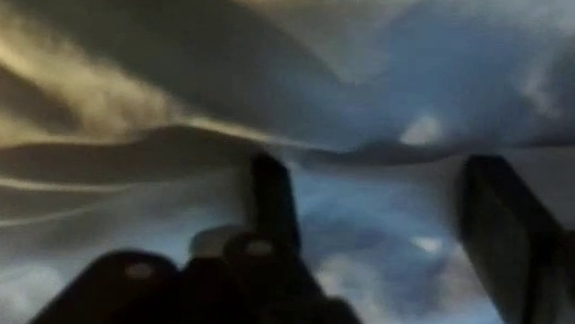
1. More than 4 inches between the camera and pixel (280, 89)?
yes
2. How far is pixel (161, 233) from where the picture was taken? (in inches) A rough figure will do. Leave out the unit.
6
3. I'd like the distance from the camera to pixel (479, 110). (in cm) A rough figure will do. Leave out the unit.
15
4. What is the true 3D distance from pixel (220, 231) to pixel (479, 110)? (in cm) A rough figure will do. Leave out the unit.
5
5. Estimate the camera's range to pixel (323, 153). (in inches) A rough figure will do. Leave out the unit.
6
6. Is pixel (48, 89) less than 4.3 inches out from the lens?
no
